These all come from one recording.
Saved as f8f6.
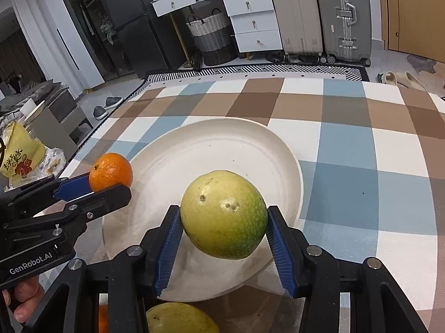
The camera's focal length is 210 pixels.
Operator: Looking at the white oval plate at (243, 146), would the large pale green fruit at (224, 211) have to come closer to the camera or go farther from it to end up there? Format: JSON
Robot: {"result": "farther"}
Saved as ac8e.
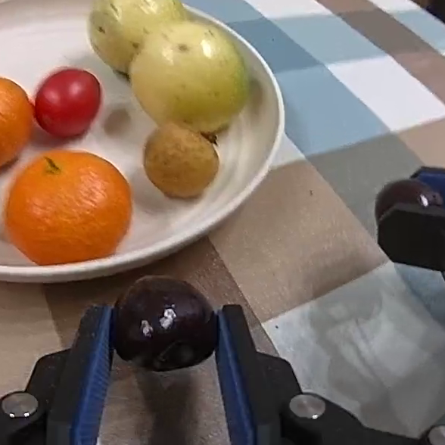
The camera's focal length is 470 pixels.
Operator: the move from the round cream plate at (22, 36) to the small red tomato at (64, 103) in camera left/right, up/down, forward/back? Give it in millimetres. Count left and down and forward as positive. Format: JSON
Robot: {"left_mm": -42, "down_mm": 57, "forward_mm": -68}
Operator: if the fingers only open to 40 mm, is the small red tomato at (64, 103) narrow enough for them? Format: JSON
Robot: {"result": true}
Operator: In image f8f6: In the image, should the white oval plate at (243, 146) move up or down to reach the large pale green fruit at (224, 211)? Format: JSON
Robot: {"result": "down"}
